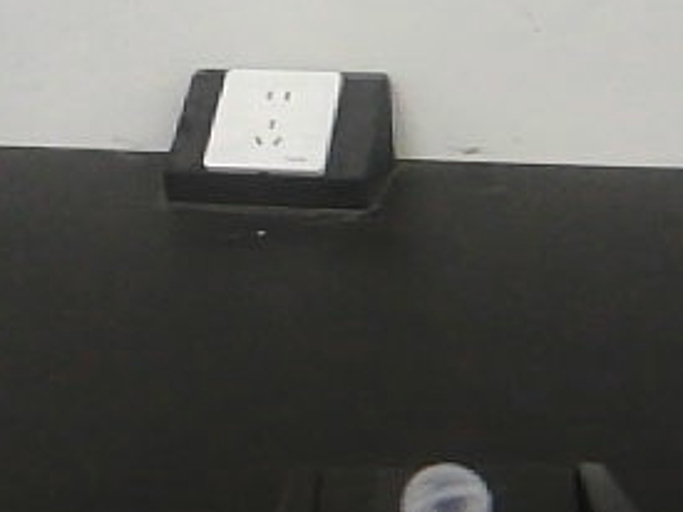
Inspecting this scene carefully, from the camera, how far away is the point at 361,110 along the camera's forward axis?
0.839m

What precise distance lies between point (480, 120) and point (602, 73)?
0.092 meters

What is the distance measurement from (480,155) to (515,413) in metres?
0.309

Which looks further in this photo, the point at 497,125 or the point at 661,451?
the point at 497,125

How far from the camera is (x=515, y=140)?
0.856 meters

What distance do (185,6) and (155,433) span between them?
1.202 feet

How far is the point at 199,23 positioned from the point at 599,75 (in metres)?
0.282

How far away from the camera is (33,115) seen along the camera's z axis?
3.062ft

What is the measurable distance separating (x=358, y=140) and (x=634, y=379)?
29.0 cm

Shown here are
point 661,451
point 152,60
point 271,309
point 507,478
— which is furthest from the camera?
point 152,60

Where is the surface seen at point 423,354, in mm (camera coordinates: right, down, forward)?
(44, 53, 651)

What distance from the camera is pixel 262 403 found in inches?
24.48

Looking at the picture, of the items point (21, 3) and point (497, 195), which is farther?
point (21, 3)

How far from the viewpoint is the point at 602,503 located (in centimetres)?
11.2

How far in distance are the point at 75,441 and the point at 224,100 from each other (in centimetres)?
32.1

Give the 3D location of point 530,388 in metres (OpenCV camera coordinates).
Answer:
(0.096, 0.068, 0.615)

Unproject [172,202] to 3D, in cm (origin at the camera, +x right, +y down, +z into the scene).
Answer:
(-11.5, -3.7, 84.5)

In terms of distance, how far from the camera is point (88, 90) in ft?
2.995

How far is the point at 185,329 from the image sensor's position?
0.693 meters

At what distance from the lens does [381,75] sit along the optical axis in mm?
854

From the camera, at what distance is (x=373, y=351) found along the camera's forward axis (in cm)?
65.7

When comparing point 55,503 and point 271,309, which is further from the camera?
point 271,309

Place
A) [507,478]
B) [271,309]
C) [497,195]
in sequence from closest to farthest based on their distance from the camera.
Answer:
[507,478], [271,309], [497,195]
